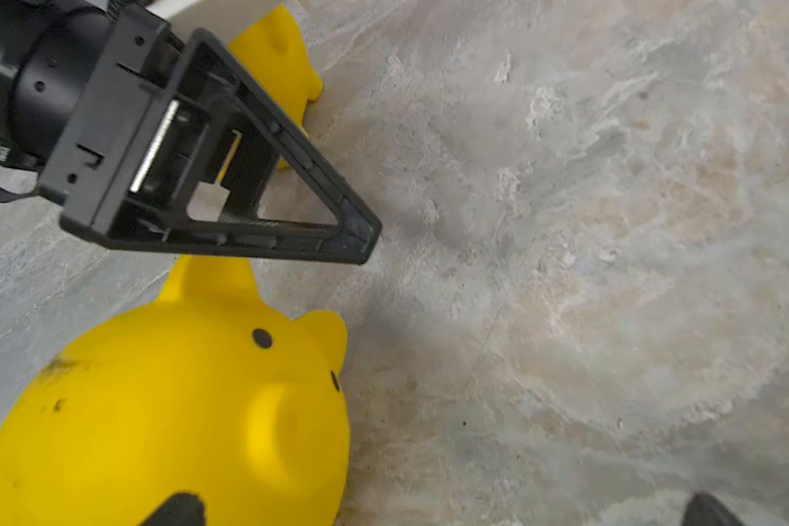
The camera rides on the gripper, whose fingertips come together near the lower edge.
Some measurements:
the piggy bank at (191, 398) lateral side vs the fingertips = left
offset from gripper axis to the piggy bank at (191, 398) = left by 74 mm; down by 27 mm
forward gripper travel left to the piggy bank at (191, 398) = 55 mm
